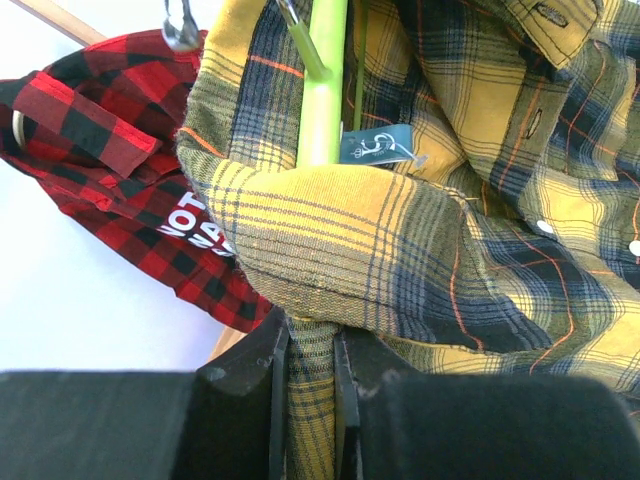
What is the distance between the spot at x=580, y=461 and the spot at x=579, y=116, measured point to point? In centimeters, please. Leave out the unit.
35.3

Distance between the spot at x=20, y=359 and the spot at x=236, y=130 please
In centimeters, please. Leave out the unit.
72.5

How big is the depth gap between the spot at x=350, y=172 and the spot at x=580, y=461? In centimeters, please. Leave out the unit.
6.5

Determine whether the spot at x=314, y=432 is positioned farther from the camera than the spot at x=120, y=323. Write 1 for yes and 0 for no.
0

what depth is the spot at x=20, y=359 at
In centimeters, please. Leave out the unit.
62.4

